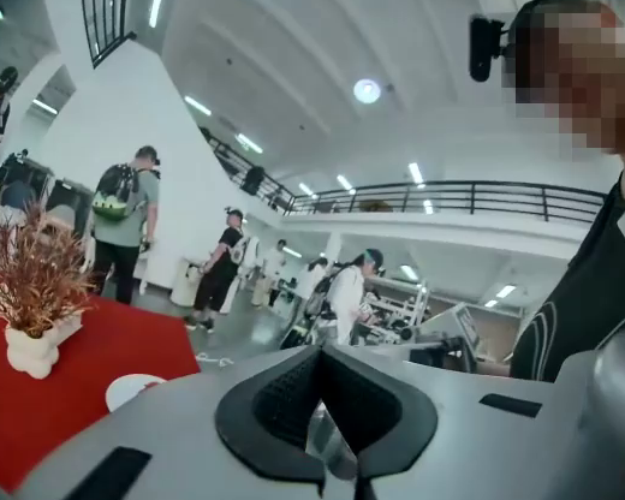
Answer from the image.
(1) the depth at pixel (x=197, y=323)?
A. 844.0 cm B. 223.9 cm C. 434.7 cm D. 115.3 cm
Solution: B. 223.9 cm
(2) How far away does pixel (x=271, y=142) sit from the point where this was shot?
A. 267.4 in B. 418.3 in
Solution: A. 267.4 in
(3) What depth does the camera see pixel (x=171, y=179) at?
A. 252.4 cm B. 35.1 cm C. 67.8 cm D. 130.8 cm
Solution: A. 252.4 cm
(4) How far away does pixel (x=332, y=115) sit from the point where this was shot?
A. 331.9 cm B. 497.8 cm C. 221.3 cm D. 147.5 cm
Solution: B. 497.8 cm
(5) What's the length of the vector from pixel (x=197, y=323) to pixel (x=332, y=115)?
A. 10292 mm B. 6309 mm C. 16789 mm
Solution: B. 6309 mm
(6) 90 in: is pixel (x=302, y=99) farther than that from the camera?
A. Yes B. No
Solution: A. Yes
